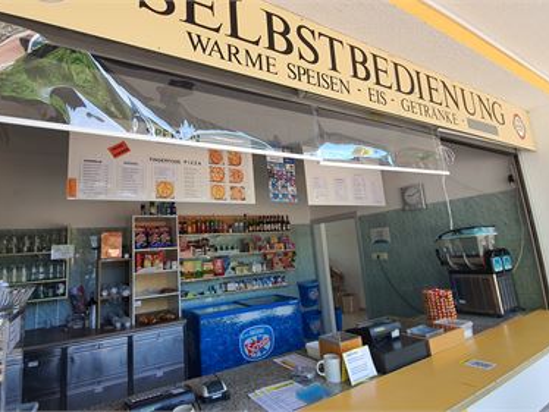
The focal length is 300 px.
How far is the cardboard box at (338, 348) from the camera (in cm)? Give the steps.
Edge pixels: (343, 331), (343, 381)
True size ≈ 25.5 cm
Size in the image = 381 - 331 = 50 px
Depth = focal length × true size / size in the image = 300 × 25.5 / 50 = 153.0 cm
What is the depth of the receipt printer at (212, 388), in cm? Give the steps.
Edge pixels: (198, 390), (229, 390)
True size ≈ 13.2 cm
Size in the image = 229 - 198 = 31 px
Depth = focal length × true size / size in the image = 300 × 13.2 / 31 = 127.7 cm
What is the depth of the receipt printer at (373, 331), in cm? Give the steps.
Edge pixels: (349, 333), (397, 320)
True size ≈ 27.5 cm
Size in the image = √((397 - 349)² + (333 - 320)²) = 50 px
Depth = focal length × true size / size in the image = 300 × 27.5 / 50 = 165.0 cm
